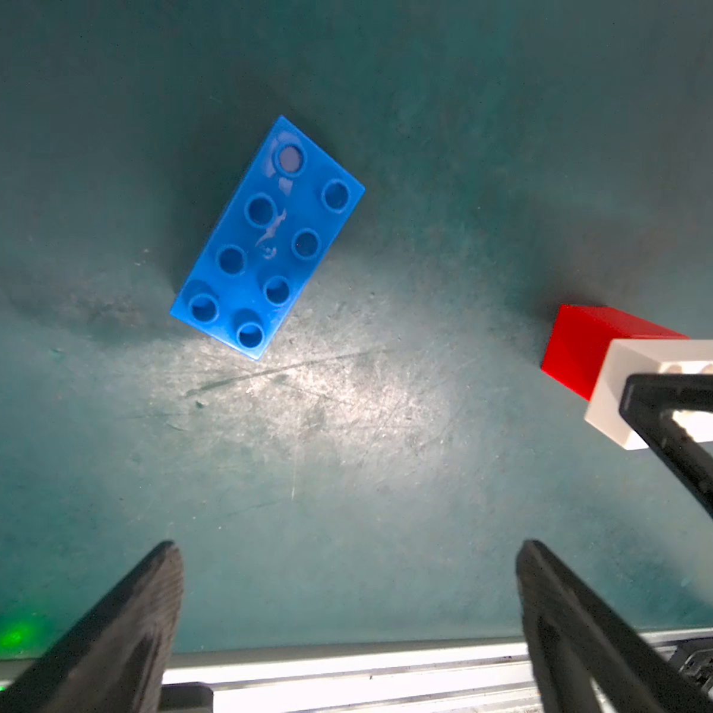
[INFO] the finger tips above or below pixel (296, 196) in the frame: below
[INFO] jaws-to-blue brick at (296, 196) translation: left 1.6cm / up 7.2cm / forward 6.1cm
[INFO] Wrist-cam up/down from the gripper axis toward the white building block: up
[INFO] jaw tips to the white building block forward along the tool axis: 6.0cm
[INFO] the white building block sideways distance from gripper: right 9.8cm
